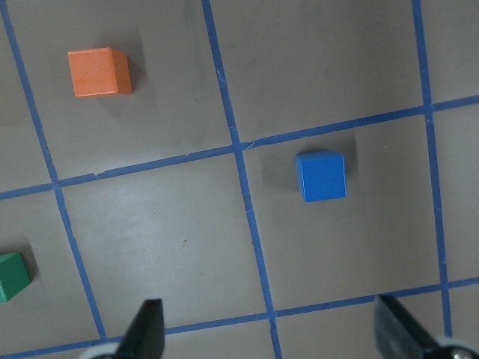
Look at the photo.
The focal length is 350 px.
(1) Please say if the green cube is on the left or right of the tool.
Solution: To bring the tool in line with the green cube, nudge it left.
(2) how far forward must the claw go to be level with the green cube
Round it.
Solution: To be level with the green cube, the gripper must still advance 29 centimeters.
